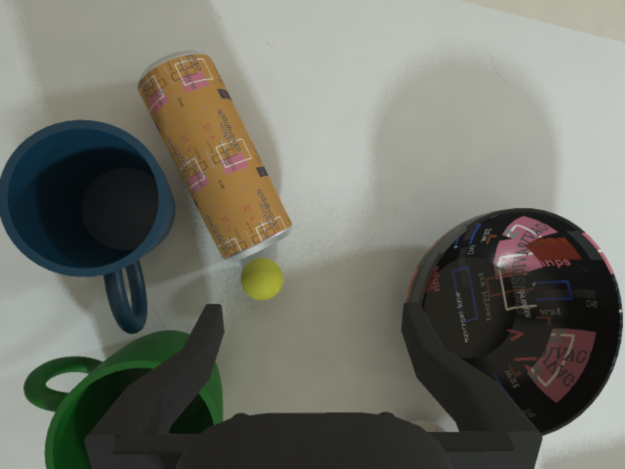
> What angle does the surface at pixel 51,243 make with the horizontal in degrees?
86 deg
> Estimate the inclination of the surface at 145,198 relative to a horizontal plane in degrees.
0 deg
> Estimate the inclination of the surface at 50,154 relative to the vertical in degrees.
4 deg
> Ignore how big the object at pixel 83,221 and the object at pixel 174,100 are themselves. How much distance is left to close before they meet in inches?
0.4 in
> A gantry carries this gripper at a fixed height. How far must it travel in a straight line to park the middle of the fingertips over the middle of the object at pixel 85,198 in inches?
4.7 in
